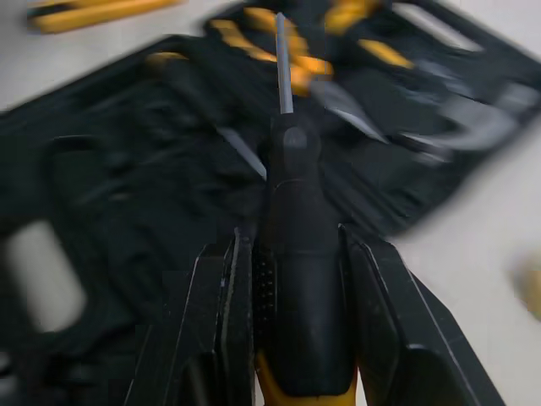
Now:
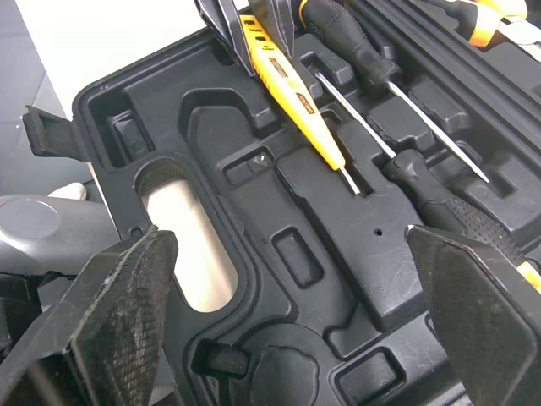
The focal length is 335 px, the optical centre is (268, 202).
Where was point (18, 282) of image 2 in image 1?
out of view
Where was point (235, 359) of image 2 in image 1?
[85, 371]
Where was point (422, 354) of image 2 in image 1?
hidden
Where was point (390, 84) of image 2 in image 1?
[224, 127]
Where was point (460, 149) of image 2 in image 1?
hidden
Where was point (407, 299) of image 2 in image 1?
hidden
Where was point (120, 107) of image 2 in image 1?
out of view
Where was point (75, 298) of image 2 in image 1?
on the gripper
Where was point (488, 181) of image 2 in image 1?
hidden
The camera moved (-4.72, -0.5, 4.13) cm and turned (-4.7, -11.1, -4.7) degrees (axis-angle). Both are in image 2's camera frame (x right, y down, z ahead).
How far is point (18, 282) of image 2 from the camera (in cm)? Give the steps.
Match in image 1: out of view, so can't triangulate
Depth ≈ 31.7 cm
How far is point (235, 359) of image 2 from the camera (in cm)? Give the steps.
Match in image 1: (85, 371)
Lens distortion: small
With the camera's turn undone = (85, 371) rotated by (4.7, 11.1, 4.7) degrees = (156, 315)
Disparity in x = 156 - 235 = -79 px
Pixels from centre = 156 - 268 = -112 px
Depth = (focal length · move right - pixels from centre · move ahead) / disparity = (335 · (-4.72) - (-112) · 4.13) / (-79) = (-1581.2 - (-462.56)) / (-79) = -1118.64 / (-79) = 14.2 cm
